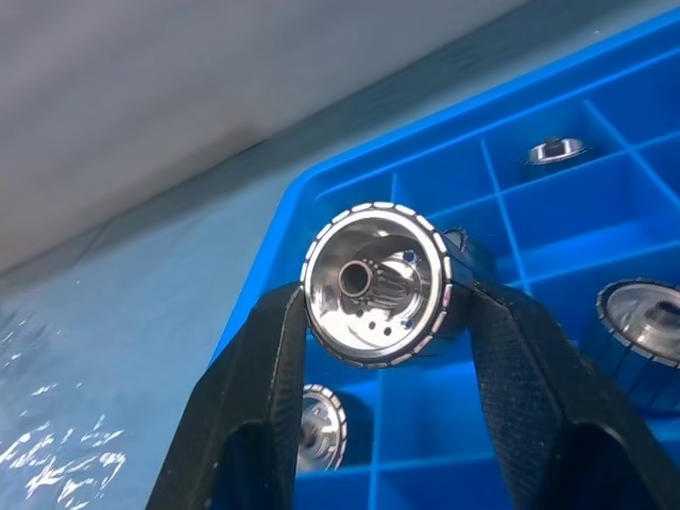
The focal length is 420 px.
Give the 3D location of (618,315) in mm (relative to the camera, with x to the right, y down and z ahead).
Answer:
(82, 17, 120)

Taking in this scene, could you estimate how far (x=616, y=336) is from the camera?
116 mm

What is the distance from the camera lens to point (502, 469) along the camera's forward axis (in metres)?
0.08

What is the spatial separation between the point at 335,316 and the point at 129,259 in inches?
19.60

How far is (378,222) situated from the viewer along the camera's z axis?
0.332 feet

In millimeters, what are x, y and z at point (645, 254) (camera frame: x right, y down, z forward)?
(95, -1, 126)

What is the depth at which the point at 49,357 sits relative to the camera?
0.42 meters

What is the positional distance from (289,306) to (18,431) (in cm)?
37.6

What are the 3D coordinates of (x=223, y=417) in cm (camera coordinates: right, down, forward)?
(-1.8, 2.5, 6.2)

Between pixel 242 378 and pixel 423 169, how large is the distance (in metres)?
0.19

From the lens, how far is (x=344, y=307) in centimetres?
10.2

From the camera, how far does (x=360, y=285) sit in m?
0.10

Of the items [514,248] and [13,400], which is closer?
[514,248]

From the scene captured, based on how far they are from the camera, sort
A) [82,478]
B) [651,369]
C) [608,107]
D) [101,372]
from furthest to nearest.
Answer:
[101,372] > [82,478] > [608,107] > [651,369]

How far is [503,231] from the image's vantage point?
0.597 ft

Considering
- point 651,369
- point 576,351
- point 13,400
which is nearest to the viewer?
point 576,351

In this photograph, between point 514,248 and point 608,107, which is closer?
point 514,248

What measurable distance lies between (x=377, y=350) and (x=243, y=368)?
34 mm

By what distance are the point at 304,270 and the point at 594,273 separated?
0.314 feet

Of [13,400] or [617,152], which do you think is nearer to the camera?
[617,152]

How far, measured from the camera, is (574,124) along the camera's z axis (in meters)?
0.20

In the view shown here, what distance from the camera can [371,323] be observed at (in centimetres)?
9.7

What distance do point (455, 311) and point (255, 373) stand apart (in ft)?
0.15
